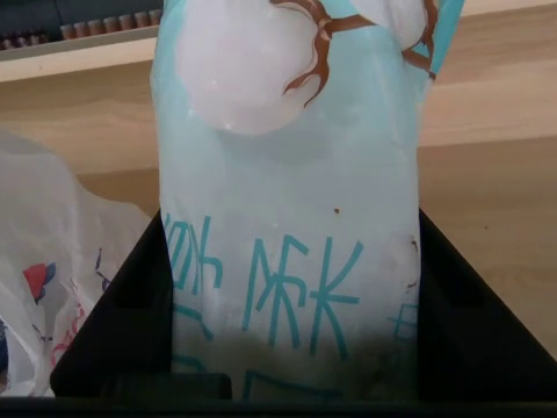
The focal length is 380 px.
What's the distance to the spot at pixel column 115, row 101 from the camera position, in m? roughly 0.432 m
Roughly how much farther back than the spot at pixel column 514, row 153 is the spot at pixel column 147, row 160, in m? roughly 0.079 m
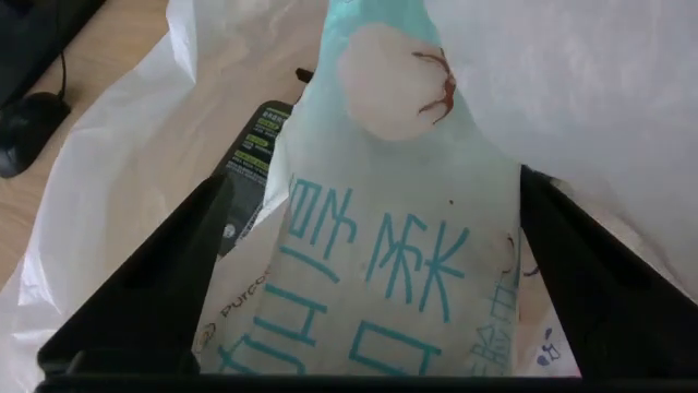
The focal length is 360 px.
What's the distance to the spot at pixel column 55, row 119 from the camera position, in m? roughly 0.303 m
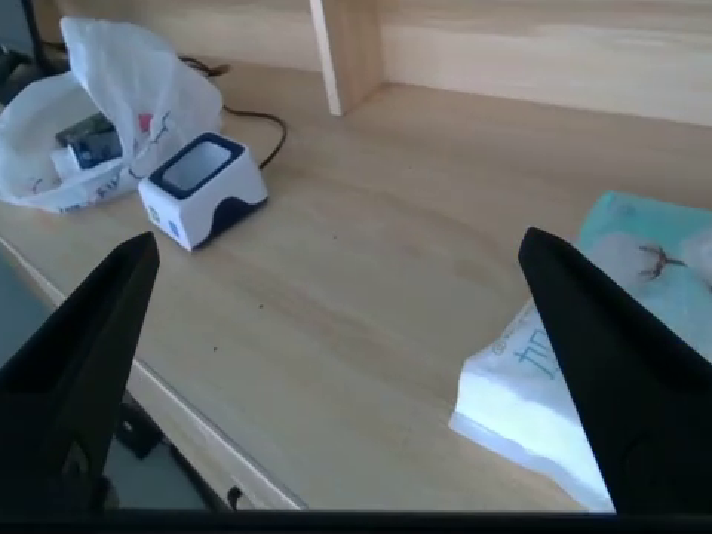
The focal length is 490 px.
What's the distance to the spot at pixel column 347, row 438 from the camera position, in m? roughly 0.304 m
